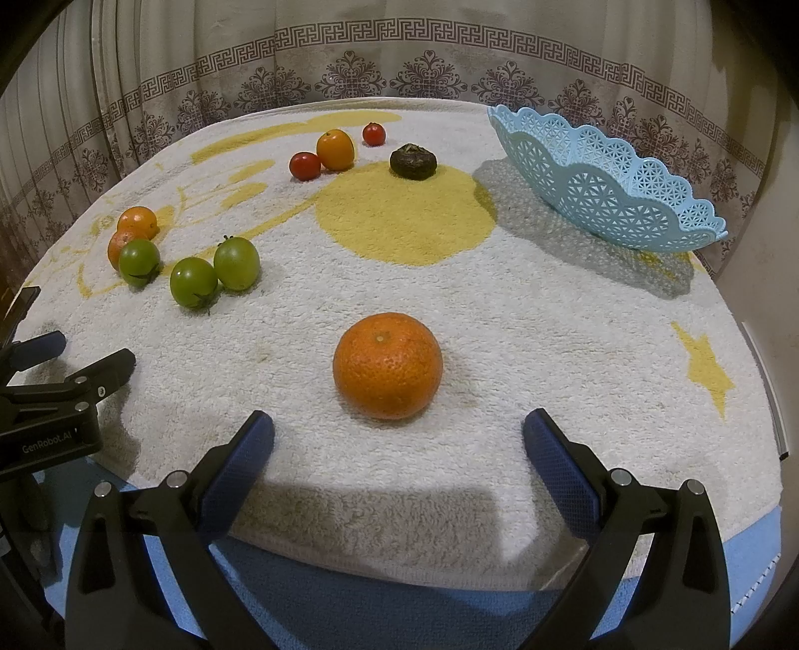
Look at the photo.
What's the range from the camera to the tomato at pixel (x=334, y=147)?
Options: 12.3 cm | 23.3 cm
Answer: 23.3 cm
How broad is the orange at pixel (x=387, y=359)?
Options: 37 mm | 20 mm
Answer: 37 mm
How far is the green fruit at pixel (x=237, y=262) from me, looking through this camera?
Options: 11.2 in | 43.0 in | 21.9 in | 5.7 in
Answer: 5.7 in
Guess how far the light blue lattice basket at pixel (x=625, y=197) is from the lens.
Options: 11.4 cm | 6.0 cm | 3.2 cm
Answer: 11.4 cm
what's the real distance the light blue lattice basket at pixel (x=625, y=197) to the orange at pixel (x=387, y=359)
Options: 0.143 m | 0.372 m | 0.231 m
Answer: 0.143 m
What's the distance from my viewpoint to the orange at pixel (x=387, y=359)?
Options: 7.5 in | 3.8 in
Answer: 3.8 in
